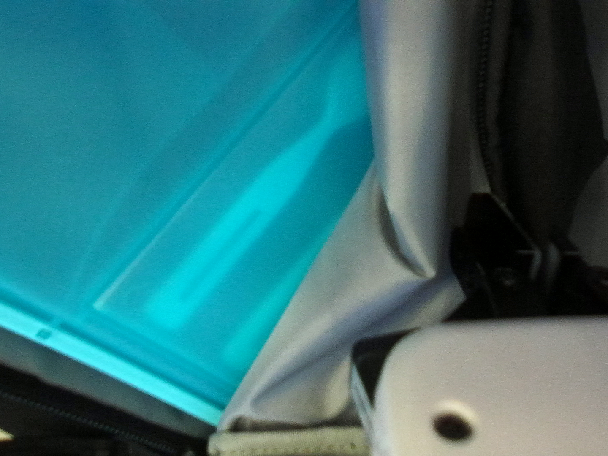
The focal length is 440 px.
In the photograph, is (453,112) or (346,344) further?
(346,344)

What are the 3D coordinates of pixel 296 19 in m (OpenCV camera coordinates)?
(-0.002, -0.067, 0.141)

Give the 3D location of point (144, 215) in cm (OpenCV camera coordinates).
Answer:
(-4.9, -0.4, 13.8)

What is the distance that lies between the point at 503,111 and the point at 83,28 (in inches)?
4.73

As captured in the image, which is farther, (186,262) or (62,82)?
(186,262)

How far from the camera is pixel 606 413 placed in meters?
0.06

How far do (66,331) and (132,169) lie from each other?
0.05 metres

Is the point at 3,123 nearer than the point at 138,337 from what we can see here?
Yes

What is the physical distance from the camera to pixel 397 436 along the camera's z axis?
0.07 meters

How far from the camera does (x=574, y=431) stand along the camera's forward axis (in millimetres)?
62

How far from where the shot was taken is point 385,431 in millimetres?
74

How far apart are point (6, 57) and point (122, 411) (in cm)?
12.0

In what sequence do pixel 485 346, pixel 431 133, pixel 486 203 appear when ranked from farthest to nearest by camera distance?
pixel 486 203, pixel 431 133, pixel 485 346

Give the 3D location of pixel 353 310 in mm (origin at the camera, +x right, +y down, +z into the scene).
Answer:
(15, 24, 131)

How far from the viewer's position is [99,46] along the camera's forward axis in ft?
0.40

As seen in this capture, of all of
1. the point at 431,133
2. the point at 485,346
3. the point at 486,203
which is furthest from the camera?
the point at 486,203

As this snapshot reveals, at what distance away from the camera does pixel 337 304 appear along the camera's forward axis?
13.3 centimetres

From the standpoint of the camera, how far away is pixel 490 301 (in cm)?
11.0

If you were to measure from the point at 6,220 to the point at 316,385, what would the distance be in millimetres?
104

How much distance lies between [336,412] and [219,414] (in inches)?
1.75

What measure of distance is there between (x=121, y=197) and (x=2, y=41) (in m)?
0.05

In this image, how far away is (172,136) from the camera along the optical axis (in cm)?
13.5

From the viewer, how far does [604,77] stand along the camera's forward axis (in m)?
0.44
